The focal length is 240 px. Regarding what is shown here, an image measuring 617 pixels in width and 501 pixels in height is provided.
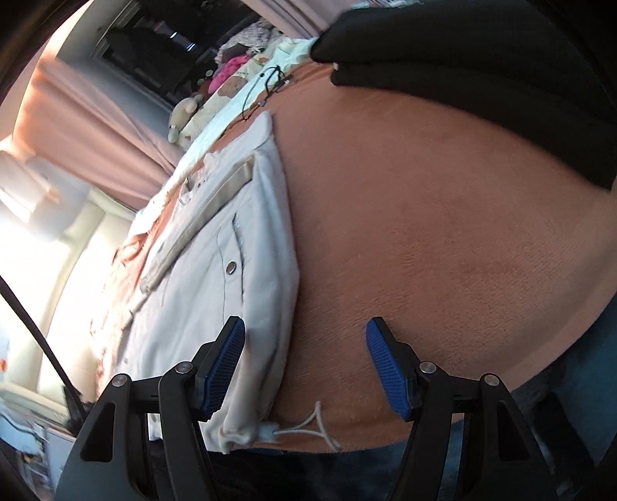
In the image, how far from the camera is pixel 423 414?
0.05 metres

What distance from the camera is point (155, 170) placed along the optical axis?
1.42 metres

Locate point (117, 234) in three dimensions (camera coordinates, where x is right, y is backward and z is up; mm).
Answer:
(-1530, -1450, 195)

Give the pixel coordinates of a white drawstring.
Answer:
(308,428)

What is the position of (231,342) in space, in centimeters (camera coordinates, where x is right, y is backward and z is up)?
(-3.2, -9.3, -3.6)

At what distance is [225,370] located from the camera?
82 mm

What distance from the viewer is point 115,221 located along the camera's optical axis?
4.828 feet

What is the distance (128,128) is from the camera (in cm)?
109.8

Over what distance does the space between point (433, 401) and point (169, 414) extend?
7.8cm

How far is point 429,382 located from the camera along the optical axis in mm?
61

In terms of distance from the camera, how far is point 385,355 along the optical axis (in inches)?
3.28

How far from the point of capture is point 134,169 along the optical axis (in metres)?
1.34

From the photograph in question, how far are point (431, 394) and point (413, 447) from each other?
0.065ft

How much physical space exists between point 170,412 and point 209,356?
0.101ft
